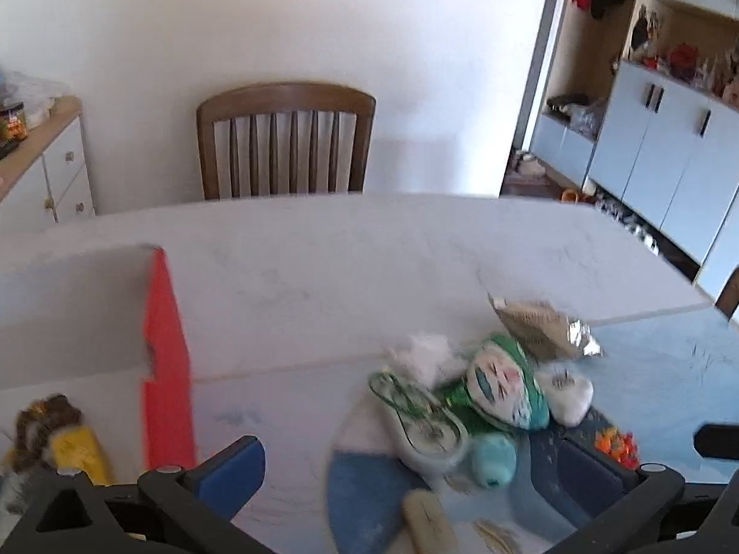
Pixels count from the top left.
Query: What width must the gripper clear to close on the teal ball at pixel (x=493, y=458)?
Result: Approximately 32 millimetres.
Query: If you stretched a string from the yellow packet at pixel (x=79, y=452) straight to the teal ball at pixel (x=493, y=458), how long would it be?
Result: Approximately 270 millimetres.
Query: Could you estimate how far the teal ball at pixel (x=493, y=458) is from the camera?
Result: Approximately 289 millimetres.
